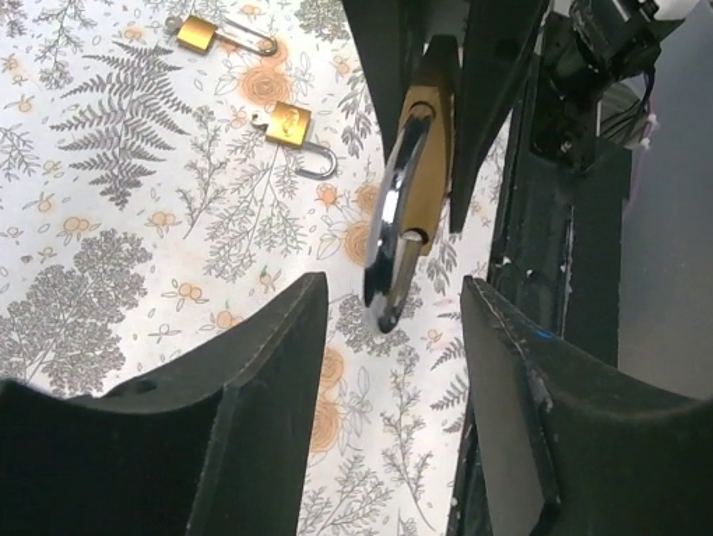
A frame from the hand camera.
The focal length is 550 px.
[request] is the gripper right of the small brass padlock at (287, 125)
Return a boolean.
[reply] True
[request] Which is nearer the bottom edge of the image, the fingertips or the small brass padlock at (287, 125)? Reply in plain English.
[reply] The fingertips are nearer the bottom of the image than the small brass padlock at (287, 125).
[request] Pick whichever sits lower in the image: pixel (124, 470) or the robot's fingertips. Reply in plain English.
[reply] In the image, pixel (124, 470) appears lower than the robot's fingertips.
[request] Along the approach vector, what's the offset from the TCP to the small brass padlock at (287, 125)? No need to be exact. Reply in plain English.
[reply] In the pointing direction, the distance still to close between the jaws and the small brass padlock at (287, 125) is 28 centimetres.
